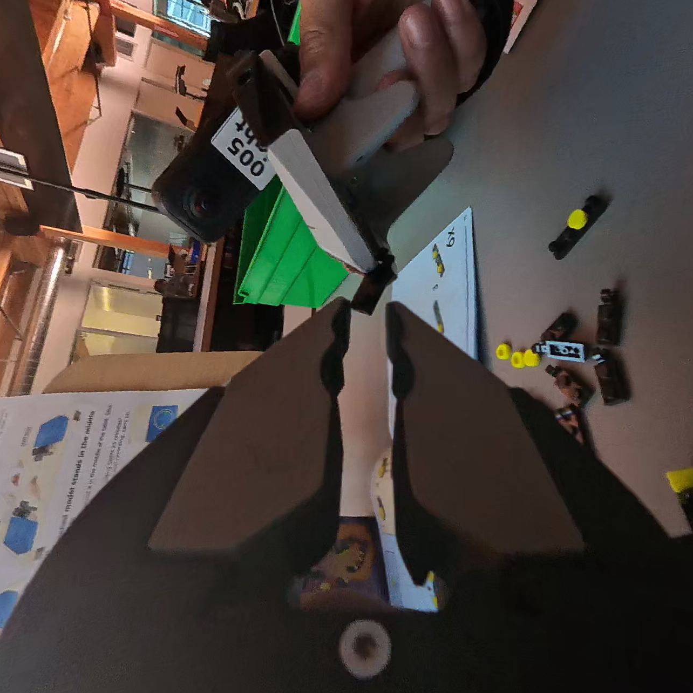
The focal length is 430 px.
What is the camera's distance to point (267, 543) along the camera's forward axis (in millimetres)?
68

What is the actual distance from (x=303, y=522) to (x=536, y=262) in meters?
0.183

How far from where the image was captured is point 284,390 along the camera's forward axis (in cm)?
9.5

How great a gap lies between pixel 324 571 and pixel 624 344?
217 mm

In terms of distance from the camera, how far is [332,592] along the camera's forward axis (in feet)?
0.882

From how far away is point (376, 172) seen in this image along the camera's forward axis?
188 millimetres

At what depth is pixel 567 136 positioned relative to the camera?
0.201 m

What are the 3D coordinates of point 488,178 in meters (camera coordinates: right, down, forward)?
(0.086, -0.101, 0.256)

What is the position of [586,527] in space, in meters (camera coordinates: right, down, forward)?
(0.037, 0.028, 0.065)

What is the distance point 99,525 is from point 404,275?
0.295 m

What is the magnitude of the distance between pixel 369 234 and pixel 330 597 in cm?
22.5

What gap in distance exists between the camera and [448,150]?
17.2 centimetres

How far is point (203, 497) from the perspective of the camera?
2.87 inches

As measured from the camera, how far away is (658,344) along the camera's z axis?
0.146 meters

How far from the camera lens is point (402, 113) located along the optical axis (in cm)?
15.1

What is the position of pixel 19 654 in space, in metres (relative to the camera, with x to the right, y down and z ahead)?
(-0.039, 0.037, 0.055)

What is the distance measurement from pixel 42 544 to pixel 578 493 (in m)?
0.410
